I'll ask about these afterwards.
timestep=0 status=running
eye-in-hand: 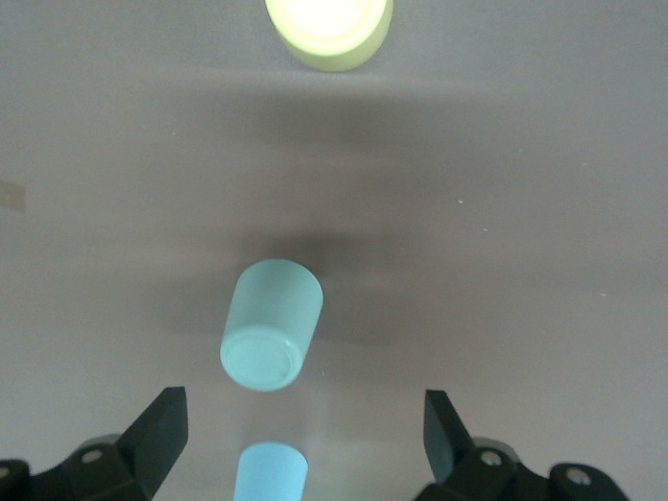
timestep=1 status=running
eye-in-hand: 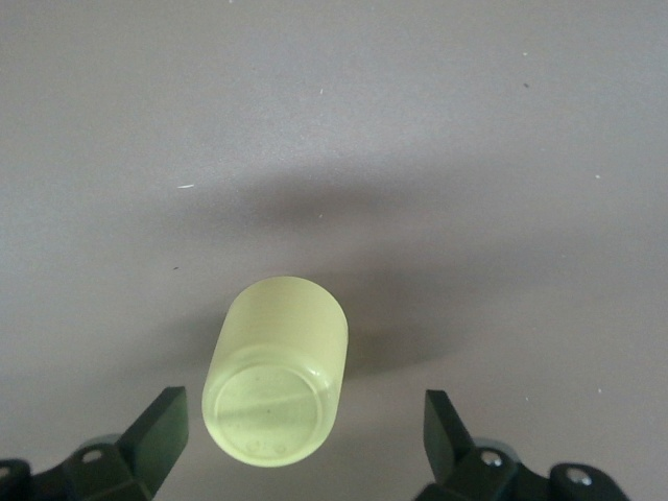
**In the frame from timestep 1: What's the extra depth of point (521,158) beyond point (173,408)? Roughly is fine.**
About 96 mm

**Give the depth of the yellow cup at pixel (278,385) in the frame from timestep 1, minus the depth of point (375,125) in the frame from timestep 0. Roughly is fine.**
-119 mm

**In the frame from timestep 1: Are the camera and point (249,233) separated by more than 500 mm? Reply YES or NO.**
NO

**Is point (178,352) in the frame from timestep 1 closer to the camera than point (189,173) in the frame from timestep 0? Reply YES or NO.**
YES

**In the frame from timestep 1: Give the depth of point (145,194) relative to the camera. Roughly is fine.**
About 229 mm

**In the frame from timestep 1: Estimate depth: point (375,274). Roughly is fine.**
About 243 mm

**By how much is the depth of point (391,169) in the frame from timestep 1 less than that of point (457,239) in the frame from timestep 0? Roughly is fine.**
86 mm

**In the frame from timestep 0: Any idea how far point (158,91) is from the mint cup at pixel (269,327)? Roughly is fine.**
About 178 mm

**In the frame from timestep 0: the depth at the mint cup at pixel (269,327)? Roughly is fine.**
About 266 mm

